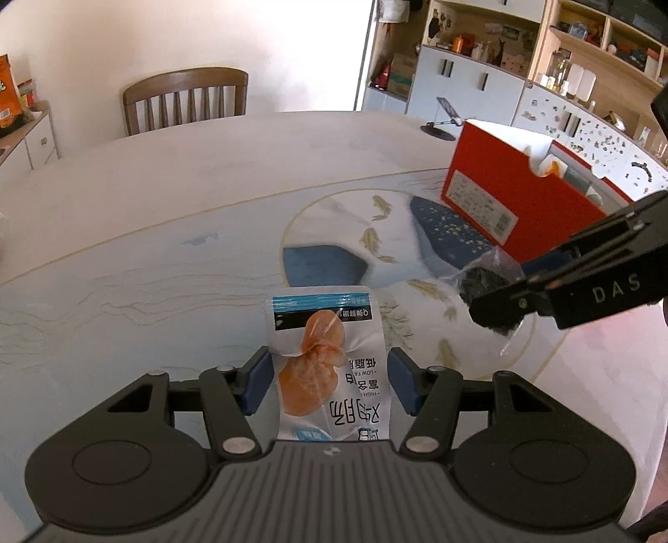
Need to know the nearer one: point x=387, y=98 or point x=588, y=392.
point x=588, y=392
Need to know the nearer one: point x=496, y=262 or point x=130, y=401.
point x=130, y=401
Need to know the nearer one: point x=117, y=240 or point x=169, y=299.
point x=169, y=299
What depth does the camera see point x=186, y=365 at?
about 175 mm
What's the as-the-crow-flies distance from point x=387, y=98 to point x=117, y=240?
about 3011 mm
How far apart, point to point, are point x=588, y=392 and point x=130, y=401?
about 312 mm
